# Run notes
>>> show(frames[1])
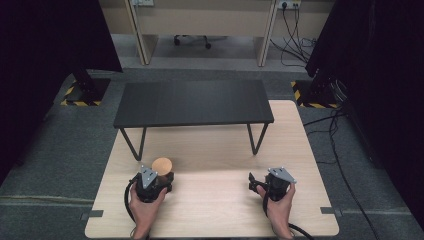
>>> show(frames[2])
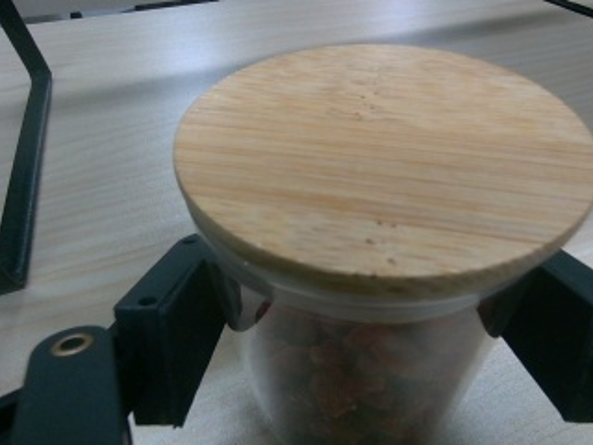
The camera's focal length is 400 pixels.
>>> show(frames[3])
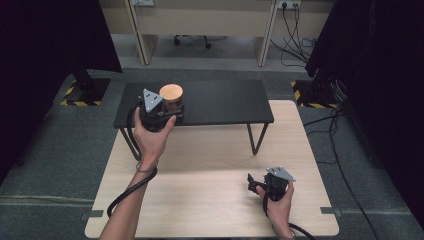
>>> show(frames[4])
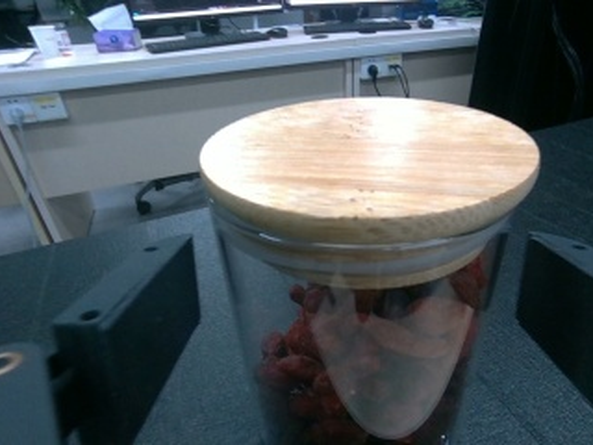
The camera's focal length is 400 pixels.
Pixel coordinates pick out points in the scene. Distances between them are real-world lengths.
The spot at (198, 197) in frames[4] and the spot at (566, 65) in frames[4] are 160.2 cm apart.
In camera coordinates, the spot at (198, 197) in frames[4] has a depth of 202.2 cm.
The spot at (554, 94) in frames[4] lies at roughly 126.1 cm from the camera.
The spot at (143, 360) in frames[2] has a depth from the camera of 7.2 cm.
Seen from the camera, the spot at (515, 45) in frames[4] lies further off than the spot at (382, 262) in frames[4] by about 114.8 cm.
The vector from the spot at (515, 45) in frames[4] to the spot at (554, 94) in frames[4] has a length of 20.8 cm.
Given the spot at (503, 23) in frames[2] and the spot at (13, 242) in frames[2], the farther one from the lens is the spot at (503, 23) in frames[2].
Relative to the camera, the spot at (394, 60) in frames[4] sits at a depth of 148.5 cm.
